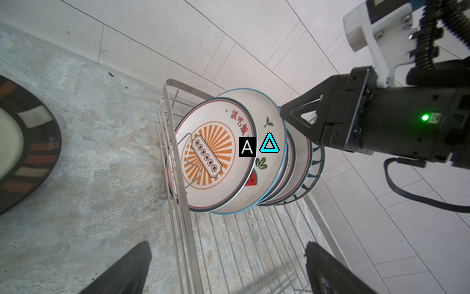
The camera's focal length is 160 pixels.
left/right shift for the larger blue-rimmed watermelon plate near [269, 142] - Right: 0.07 m
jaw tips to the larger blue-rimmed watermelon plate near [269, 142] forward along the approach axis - 0.17 m
